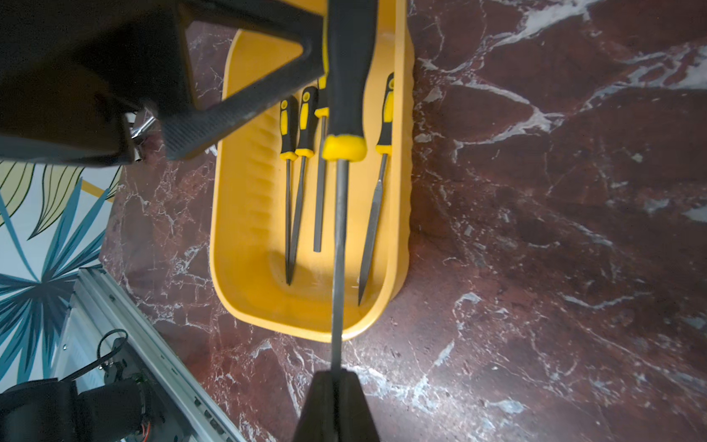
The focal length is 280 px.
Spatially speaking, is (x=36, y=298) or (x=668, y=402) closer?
(x=668, y=402)

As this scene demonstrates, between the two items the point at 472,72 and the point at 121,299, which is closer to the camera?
the point at 472,72

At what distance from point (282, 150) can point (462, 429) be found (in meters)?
0.257

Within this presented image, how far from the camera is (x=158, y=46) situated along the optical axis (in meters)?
0.102

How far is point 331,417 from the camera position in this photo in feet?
0.240

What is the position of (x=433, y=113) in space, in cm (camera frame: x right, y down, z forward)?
(6.1, -7.8, 22.6)

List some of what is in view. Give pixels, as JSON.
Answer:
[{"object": "file", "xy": [340, 237]}]

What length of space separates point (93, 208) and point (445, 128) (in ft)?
2.056

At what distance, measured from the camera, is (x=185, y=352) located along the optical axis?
1.101 ft

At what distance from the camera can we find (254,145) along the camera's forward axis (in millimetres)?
266

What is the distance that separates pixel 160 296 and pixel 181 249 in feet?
0.240

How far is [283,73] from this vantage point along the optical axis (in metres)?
0.112

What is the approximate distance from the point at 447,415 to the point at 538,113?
0.198 m

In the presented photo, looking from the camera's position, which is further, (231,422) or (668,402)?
(231,422)

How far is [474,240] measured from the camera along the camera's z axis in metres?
0.204

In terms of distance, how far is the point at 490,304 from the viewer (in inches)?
7.67

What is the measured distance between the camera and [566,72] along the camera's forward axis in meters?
0.191

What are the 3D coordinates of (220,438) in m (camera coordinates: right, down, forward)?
(-0.149, 0.225, 0.300)
